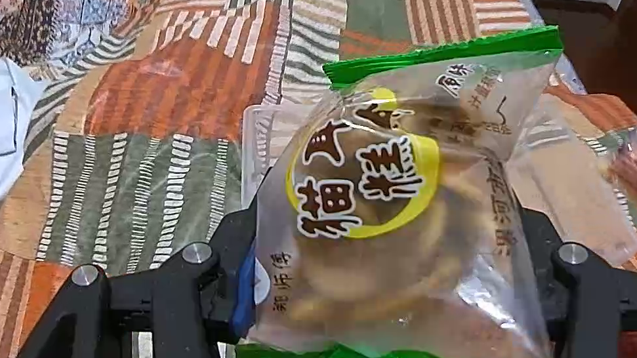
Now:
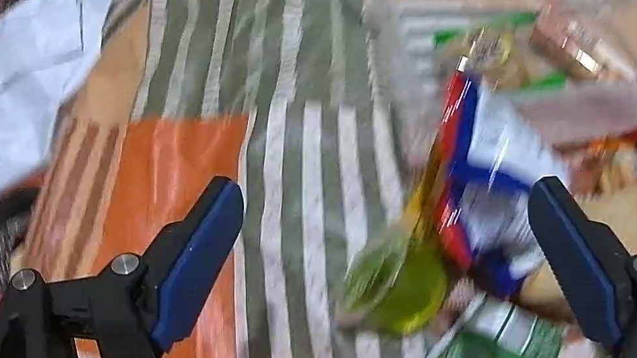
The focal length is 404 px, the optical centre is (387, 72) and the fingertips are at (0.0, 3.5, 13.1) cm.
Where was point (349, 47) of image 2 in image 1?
[229, 214]
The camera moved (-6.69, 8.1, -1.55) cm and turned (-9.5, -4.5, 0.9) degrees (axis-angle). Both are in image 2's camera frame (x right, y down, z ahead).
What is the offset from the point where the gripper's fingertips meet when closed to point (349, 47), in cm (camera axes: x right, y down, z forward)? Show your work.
Match in image 1: (229, 214)
Lens distortion: too large to triangulate
Estimated depth ≈ 31.6 cm
Right of the camera = (x − centre x) × depth / focal length = (349 − 387) × 31.6 / 404 = -3.0 cm
Down from the camera = (y − centre y) × depth / focal length = (47 − 72) × 31.6 / 404 = -2.0 cm
Offset = (right, down, depth) − fingertips = (-3.0, -2.0, 31.6) − (0.0, 3.5, 13.1) = (-3.0, -5.5, 18.5) cm
If I closed now, would that point be between the fingertips? no
